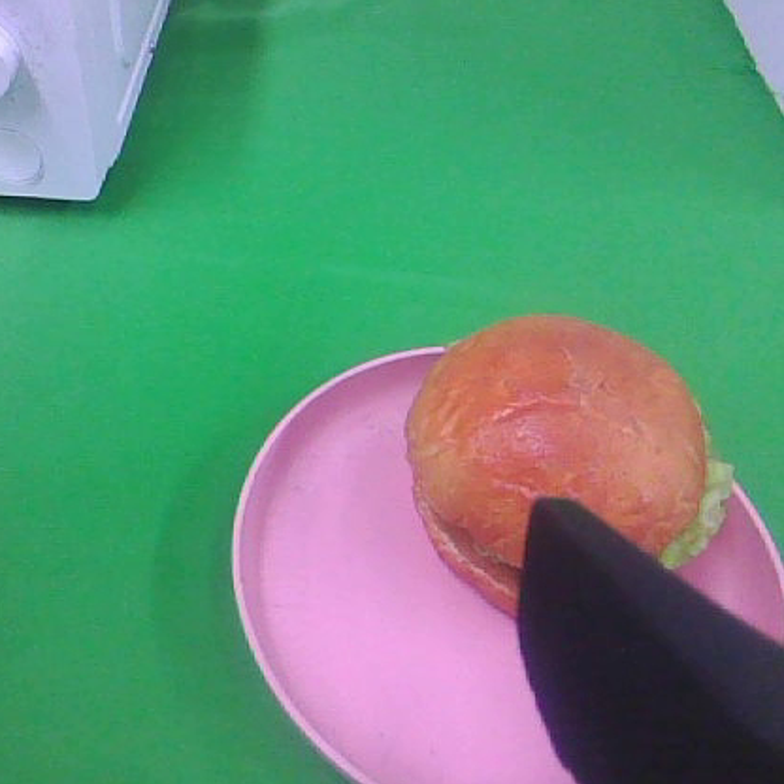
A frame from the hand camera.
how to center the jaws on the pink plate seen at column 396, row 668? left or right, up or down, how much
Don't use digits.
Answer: Right by fifty-six millimetres, then down by one hundred eighty-five millimetres
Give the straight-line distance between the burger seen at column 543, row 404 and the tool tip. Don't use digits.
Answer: Two hundred twenty-seven millimetres
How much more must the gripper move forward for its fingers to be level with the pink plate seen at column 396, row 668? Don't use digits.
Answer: One hundred eighty-eight millimetres
